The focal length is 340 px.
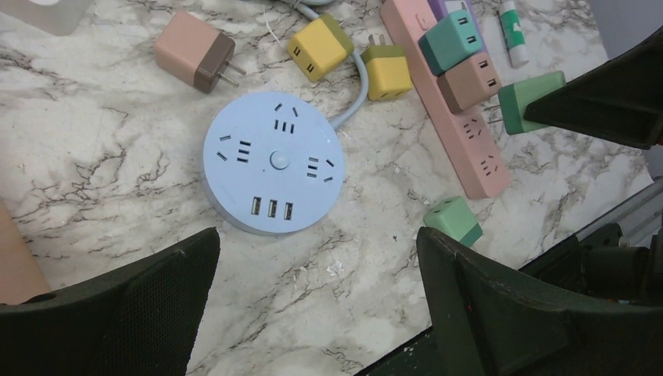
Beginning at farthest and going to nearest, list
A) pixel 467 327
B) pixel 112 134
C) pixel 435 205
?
pixel 435 205 → pixel 112 134 → pixel 467 327

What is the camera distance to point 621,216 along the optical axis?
0.495 metres

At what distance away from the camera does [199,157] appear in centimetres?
25.6

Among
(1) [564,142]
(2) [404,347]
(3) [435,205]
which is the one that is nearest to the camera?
(2) [404,347]

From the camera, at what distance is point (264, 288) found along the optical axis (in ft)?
0.857

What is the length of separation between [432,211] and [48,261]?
301 mm

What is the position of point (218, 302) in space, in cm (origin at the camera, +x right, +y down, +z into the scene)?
(-8.5, 8.0, 24.6)

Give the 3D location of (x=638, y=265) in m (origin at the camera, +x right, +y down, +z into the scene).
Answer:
(0.336, 0.081, 0.371)

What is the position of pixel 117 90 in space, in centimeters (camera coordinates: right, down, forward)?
(-15.4, -7.2, 23.9)

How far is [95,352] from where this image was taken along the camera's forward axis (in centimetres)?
7.0

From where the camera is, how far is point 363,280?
0.299m

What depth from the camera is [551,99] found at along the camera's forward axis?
25.2 centimetres

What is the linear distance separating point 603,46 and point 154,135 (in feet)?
2.339

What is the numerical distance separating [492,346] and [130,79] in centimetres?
27.4

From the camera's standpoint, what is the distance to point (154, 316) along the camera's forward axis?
9.3 centimetres

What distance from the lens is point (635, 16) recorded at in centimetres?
54.6

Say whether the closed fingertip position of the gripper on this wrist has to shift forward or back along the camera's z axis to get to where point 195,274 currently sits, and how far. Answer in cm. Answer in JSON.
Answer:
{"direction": "back", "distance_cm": 2.9}

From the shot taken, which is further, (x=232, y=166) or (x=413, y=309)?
(x=413, y=309)

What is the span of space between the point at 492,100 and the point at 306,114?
0.264m

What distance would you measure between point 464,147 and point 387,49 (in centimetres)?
12.2

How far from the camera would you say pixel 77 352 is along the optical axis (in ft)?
0.213

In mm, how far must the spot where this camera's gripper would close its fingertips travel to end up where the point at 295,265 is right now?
134

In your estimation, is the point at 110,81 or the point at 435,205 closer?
the point at 110,81

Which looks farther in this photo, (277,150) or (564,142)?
(564,142)

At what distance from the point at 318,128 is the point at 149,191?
13.2 centimetres

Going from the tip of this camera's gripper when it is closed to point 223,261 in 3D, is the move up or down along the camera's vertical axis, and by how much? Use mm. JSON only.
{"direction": "down", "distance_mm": 33}

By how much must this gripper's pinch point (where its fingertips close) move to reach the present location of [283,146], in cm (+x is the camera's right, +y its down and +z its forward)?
(-3.1, -5.2, 10.6)
